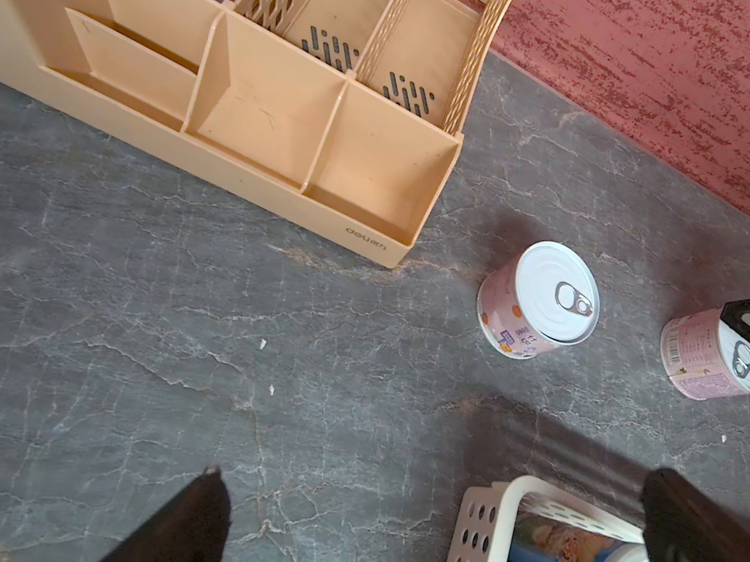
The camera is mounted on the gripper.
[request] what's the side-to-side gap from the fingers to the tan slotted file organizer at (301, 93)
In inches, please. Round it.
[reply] 4 inches to the left
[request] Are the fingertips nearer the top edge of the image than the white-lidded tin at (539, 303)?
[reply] no
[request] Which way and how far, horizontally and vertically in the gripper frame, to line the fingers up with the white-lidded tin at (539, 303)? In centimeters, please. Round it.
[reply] 8 centimeters to the right, 9 centimeters down
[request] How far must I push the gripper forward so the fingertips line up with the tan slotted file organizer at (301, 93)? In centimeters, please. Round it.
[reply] 24 centimeters
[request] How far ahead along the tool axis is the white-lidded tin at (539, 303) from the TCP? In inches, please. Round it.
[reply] 8 inches
